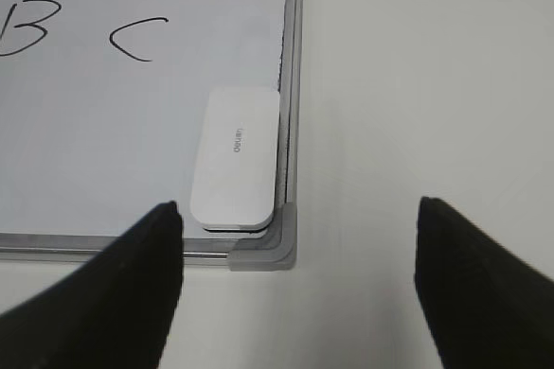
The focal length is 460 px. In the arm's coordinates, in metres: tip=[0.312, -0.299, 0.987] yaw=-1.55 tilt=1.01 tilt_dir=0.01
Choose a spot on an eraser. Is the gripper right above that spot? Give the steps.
Eraser: at (237, 157)
Spot straight below the gripper: (286, 356)
Gap right in the image ≈ -0.038 m
Gap up in the image ≈ 0.136 m
Image right, in the arm's axes = (cos(yaw), sin(yaw)) = (cos(-1.55), sin(-1.55)) = (0.021, -1.000)
Image up, in the arm's axes = (-sin(yaw), cos(yaw)) = (1.000, 0.021)
Move = gap right × image right + gap up × image up = -0.038 × (0.021, -1.000) + 0.136 × (1.000, 0.021) = (0.135, 0.041) m
Goal = tip + move = (0.312, -0.299) + (0.135, 0.041) = (0.447, -0.258) m
Distance to move = √(0.135² + 0.041²) = 0.141 m
Lined up (within 0.02 m)? 0.141 ≥ 0.02, so no
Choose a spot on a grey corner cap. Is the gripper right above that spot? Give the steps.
Grey corner cap: at (266, 248)
Spot straight below the gripper: (286, 356)
Gap right in the image ≈ -0.015 m
Gap up in the image ≈ 0.069 m
Image right, in the arm's axes = (cos(yaw), sin(yaw)) = (cos(-1.55), sin(-1.55)) = (0.021, -1.000)
Image up, in the arm's axes = (-sin(yaw), cos(yaw)) = (1.000, 0.021)
Move = gap right × image right + gap up × image up = -0.015 × (0.021, -1.000) + 0.069 × (1.000, 0.021) = (0.069, 0.016) m
Goal = tip + move = (0.312, -0.299) + (0.069, 0.016) = (0.381, -0.283) m
Distance to move = √(0.069² + 0.016²) = 0.071 m
Lined up (within 0.02 m)? 0.071 ≥ 0.02, so no
